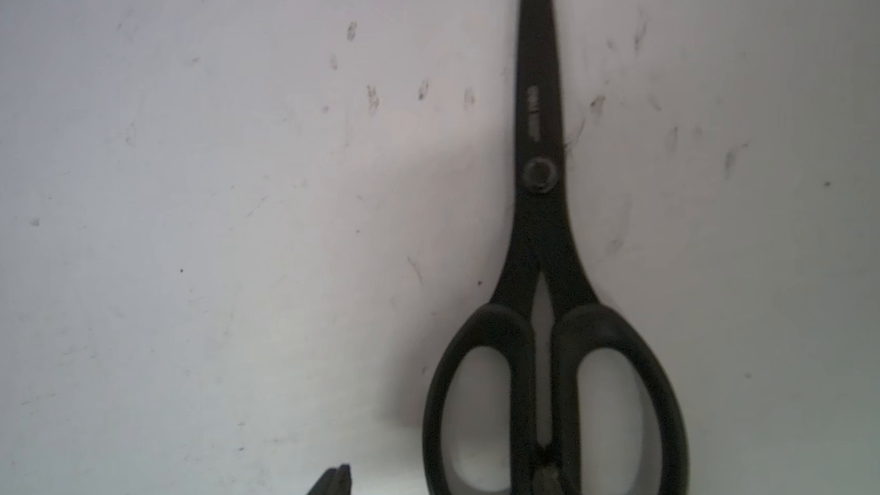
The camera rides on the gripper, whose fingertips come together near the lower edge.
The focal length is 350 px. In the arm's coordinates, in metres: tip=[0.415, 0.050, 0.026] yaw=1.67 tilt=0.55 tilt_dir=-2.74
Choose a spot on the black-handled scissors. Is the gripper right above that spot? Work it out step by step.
Black-handled scissors: pixel (591, 326)
Where the gripper would land: (444, 467)
Error right in the image ≈ 0.041 m
Error up in the image ≈ 0.041 m
Image right, in the arm's axes = (cos(yaw), sin(yaw)) = (cos(1.67), sin(1.67)) = (-0.099, 0.995)
Image up, in the arm's axes = (-sin(yaw), cos(yaw)) = (-0.995, -0.099)
Move = error right × image right + error up × image up = 0.041 × (-0.099, 0.995) + 0.041 × (-0.995, -0.099) = (-0.045, 0.037) m
Goal = tip + move = (0.415, 0.050) + (-0.045, 0.037) = (0.370, 0.087) m
Distance to move = √((-0.045)² + 0.037²) = 0.058 m
Lined up (within 0.02 m)? 0.058 ≥ 0.02, so no
